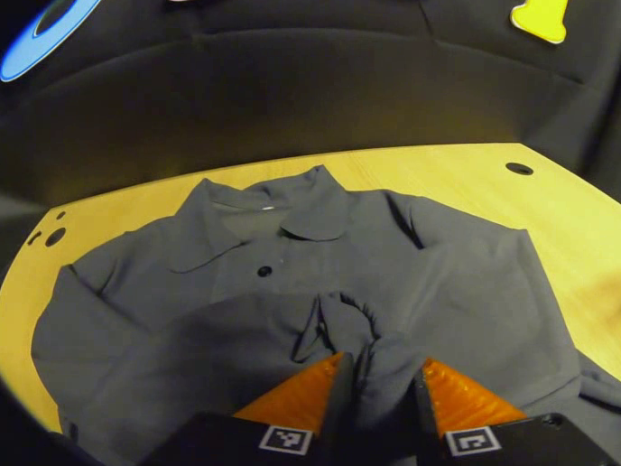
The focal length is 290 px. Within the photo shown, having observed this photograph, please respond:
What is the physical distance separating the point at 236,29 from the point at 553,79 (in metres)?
0.58

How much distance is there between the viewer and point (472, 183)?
0.38m

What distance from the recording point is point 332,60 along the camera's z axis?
0.33 metres

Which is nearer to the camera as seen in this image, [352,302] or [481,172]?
[352,302]

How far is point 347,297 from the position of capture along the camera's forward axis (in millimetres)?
227

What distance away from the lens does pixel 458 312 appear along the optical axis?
19.8 cm

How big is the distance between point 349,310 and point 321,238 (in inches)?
4.18

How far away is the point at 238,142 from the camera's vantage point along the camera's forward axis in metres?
0.44

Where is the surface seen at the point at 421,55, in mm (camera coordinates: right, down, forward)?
(144, -301, 329)

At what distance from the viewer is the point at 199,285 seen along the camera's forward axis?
262 mm

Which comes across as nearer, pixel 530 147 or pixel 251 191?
pixel 251 191

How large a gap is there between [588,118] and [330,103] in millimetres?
581

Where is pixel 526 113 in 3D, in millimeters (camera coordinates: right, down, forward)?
(421, -285, 417)

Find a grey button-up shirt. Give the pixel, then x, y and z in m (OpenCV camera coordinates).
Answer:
(456, 277), at (0.125, 0.046, 0.225)

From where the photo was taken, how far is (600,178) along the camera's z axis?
0.38 m

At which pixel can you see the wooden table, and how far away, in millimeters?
(616, 258), 211 millimeters

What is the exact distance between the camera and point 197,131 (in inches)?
16.04

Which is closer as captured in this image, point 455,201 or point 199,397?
point 199,397

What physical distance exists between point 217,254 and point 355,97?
0.32 m
